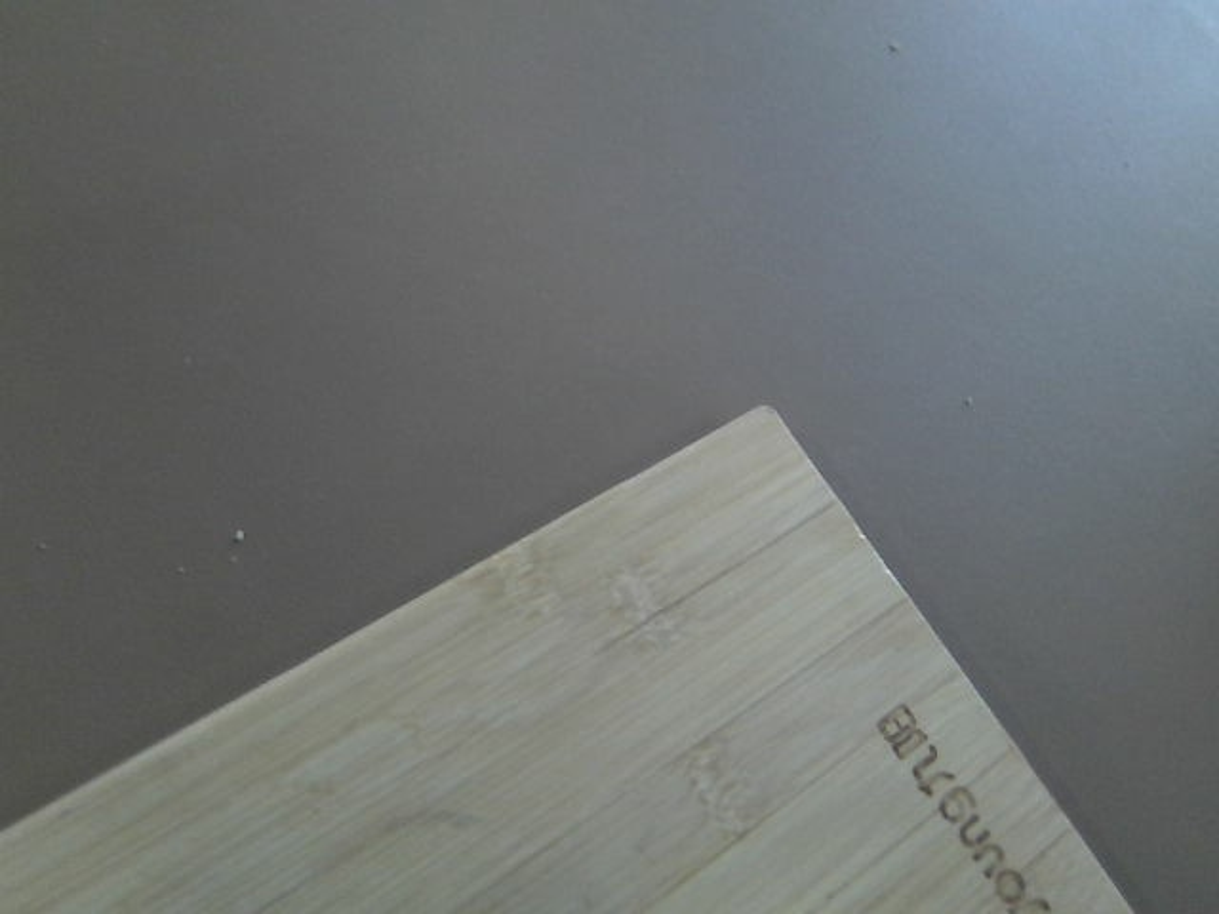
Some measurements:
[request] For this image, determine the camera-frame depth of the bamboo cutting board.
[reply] Seen from the camera, the bamboo cutting board lies at a depth of 7.5 inches.
